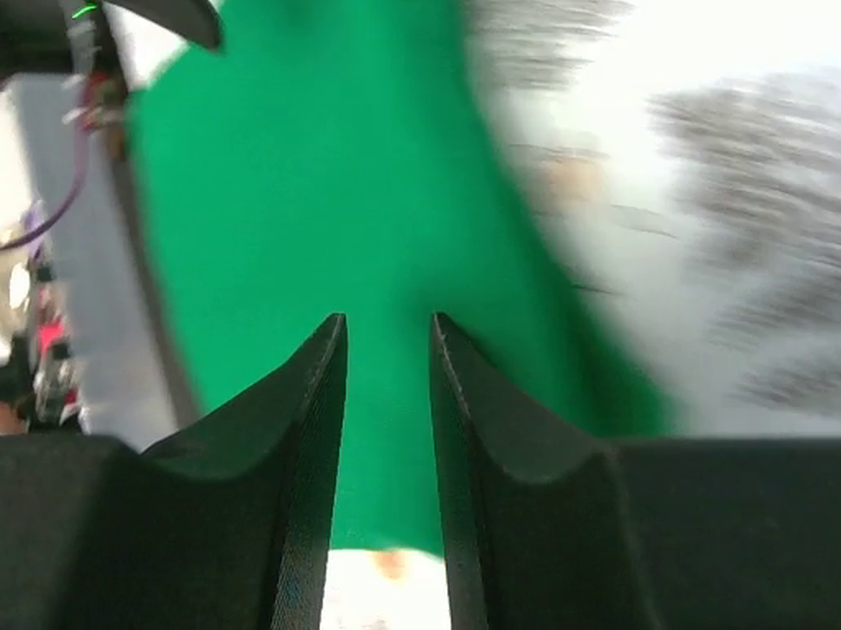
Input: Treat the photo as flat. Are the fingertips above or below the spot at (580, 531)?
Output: above
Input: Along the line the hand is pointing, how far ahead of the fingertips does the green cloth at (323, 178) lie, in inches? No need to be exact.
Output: 2 inches
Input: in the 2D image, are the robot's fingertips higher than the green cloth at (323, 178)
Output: no
